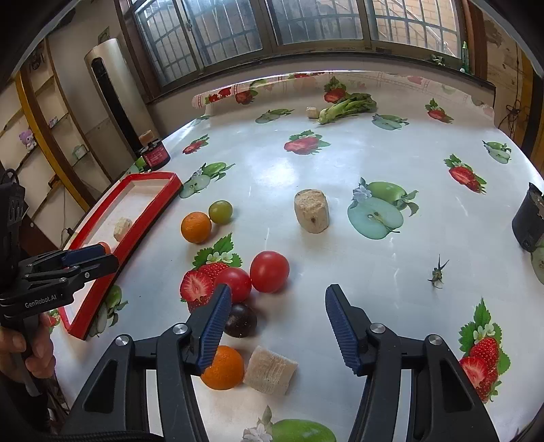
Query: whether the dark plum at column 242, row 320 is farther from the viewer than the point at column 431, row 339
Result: Yes
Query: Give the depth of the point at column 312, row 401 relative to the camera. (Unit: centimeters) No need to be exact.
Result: About 11 cm from the camera.
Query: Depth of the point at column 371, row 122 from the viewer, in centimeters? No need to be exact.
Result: The point at column 371, row 122 sits about 34 cm away.
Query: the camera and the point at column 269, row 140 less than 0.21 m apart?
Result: No
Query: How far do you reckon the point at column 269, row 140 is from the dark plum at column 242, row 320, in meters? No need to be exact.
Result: 0.31 m
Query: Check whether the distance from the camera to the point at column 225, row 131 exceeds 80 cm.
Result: No
